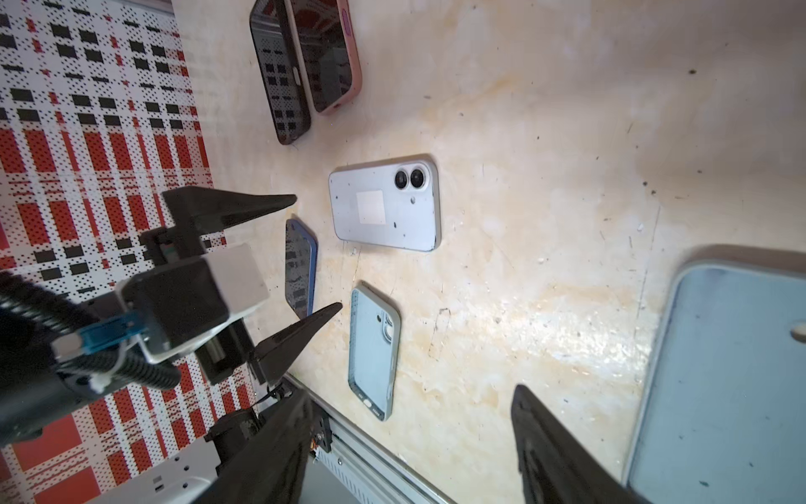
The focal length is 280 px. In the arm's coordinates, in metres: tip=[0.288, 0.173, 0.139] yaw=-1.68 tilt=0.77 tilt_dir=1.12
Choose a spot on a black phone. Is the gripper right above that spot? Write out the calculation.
Black phone: pixel (300, 266)
Spot straight below the gripper: (537, 291)
Gap right in the image ≈ -0.314 m
Gap up in the image ≈ -0.046 m (measured parallel to the ground, though from here the point appears above the landing spot)
Image right, in the arm's axes = (cos(yaw), sin(yaw)) = (cos(-1.68), sin(-1.68)) = (-0.109, -0.994)
Image up, in the arm's axes = (-sin(yaw), cos(yaw)) = (0.994, -0.109)
Move = gap right × image right + gap up × image up = -0.314 × (-0.109, -0.994) + (-0.046) × (0.994, -0.109) = (-0.011, 0.317) m
New position = tip + move = (0.288, 0.173) + (-0.011, 0.317) = (0.277, 0.490) m
Length of the move = √((-0.011)² + 0.317²) = 0.317 m
Lined up (within 0.02 m)? 0.317 ≥ 0.02, so no
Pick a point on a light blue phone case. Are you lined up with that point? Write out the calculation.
Light blue phone case: pixel (375, 349)
Spot straight below the gripper: (537, 291)
Gap right in the image ≈ -0.171 m
Gap up in the image ≈ -0.114 m
Image right, in the arm's axes = (cos(yaw), sin(yaw)) = (cos(-1.68), sin(-1.68)) = (-0.109, -0.994)
Image up, in the arm's axes = (-sin(yaw), cos(yaw)) = (0.994, -0.109)
Move = gap right × image right + gap up × image up = -0.171 × (-0.109, -0.994) + (-0.114) × (0.994, -0.109) = (-0.095, 0.182) m
New position = tip + move = (0.288, 0.173) + (-0.095, 0.182) = (0.193, 0.355) m
Length of the move = √((-0.095)² + 0.182²) = 0.205 m
Lined up (within 0.02 m)? 0.205 ≥ 0.02, so no
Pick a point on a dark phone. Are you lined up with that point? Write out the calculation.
Dark phone: pixel (279, 74)
Spot straight below the gripper: (537, 291)
Gap right in the image ≈ -0.304 m
Gap up in the image ≈ 0.179 m
Image right, in the arm's axes = (cos(yaw), sin(yaw)) = (cos(-1.68), sin(-1.68)) = (-0.109, -0.994)
Image up, in the arm's axes = (-sin(yaw), cos(yaw)) = (0.994, -0.109)
Move = gap right × image right + gap up × image up = -0.304 × (-0.109, -0.994) + 0.179 × (0.994, -0.109) = (0.211, 0.283) m
New position = tip + move = (0.288, 0.173) + (0.211, 0.283) = (0.499, 0.456) m
Length of the move = √(0.211² + 0.283²) = 0.353 m
Lined up (within 0.02 m)? 0.353 ≥ 0.02, so no
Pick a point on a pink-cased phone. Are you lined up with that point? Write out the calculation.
Pink-cased phone: pixel (334, 57)
Spot straight below the gripper: (537, 291)
Gap right in the image ≈ -0.192 m
Gap up in the image ≈ 0.170 m
Image right, in the arm's axes = (cos(yaw), sin(yaw)) = (cos(-1.68), sin(-1.68)) = (-0.109, -0.994)
Image up, in the arm's axes = (-sin(yaw), cos(yaw)) = (0.994, -0.109)
Move = gap right × image right + gap up × image up = -0.192 × (-0.109, -0.994) + 0.170 × (0.994, -0.109) = (0.190, 0.172) m
New position = tip + move = (0.288, 0.173) + (0.190, 0.172) = (0.478, 0.345) m
Length of the move = √(0.190² + 0.172²) = 0.256 m
Lined up (within 0.02 m)? 0.256 ≥ 0.02, so no
